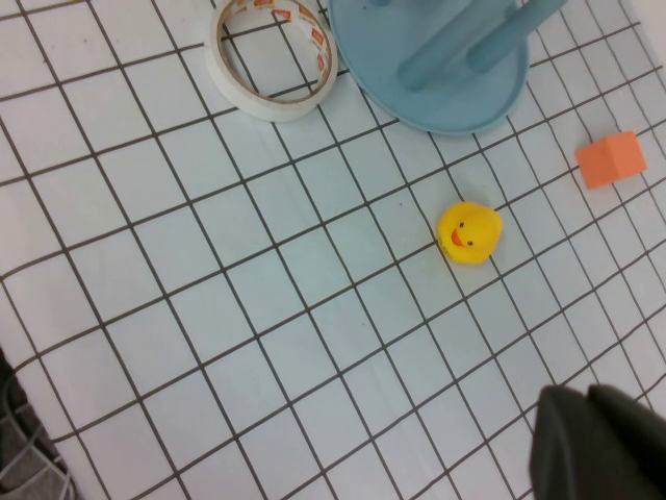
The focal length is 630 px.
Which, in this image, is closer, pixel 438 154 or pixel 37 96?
pixel 37 96

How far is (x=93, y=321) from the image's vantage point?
367 millimetres

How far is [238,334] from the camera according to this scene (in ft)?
1.31

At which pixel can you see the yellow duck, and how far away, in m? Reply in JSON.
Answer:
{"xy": [467, 230], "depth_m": 0.447}

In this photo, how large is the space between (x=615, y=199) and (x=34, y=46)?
481 millimetres

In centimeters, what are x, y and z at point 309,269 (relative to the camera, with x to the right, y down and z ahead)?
(-1.0, 0.9, 42.9)

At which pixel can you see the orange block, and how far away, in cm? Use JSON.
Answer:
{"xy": [611, 159], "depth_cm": 52.9}

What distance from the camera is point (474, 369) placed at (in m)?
0.47

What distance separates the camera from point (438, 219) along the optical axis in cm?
48.3

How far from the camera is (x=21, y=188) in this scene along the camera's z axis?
1.199 ft

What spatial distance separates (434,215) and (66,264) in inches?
10.37

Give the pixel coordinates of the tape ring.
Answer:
(273, 58)

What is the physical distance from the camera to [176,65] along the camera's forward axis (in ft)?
1.37

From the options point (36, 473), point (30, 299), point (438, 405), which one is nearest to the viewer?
point (30, 299)

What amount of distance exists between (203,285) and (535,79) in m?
0.35

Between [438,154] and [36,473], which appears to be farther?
[36,473]

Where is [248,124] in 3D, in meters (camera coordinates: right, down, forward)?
(-0.052, -0.091, 0.432)

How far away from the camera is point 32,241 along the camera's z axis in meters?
0.36

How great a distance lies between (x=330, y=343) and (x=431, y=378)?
0.08 metres

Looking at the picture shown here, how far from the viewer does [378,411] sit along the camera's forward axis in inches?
16.95
